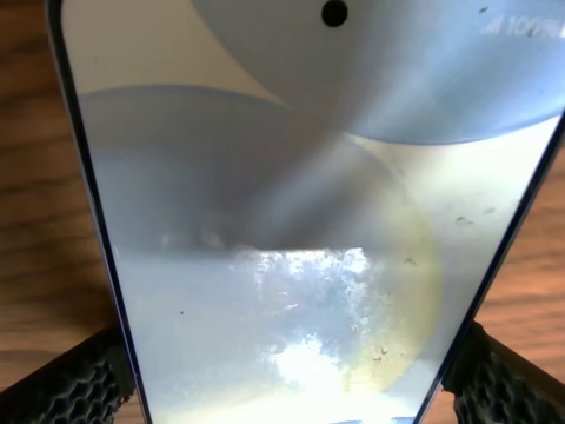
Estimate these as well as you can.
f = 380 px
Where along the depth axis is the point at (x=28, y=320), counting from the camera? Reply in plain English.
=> Its depth is about 9.0 centimetres.
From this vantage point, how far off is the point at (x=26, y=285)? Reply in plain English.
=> I'd say 8.4 centimetres.
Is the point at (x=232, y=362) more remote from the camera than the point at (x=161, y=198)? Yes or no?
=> yes
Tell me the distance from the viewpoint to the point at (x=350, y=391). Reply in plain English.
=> Depth: 9.3 centimetres.
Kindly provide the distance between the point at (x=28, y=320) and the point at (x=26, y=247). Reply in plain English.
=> 2.3 centimetres
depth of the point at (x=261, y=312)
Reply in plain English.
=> I'd estimate 7.9 centimetres.
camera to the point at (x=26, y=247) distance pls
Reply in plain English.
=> Roughly 7.9 centimetres.
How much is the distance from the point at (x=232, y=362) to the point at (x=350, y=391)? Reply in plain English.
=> Somewhere around 3.0 centimetres.
